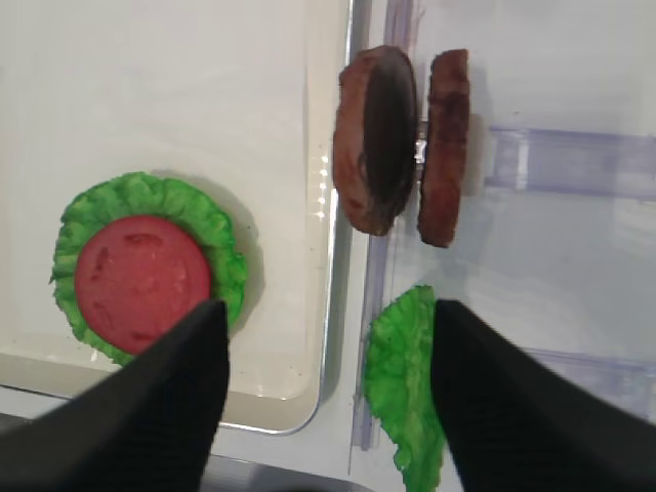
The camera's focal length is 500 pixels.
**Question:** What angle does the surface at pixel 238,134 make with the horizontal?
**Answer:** around 0 deg

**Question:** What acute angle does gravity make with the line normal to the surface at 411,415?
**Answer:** around 76 deg

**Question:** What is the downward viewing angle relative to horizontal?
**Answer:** around 77 deg

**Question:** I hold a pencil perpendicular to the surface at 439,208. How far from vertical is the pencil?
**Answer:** around 31 deg

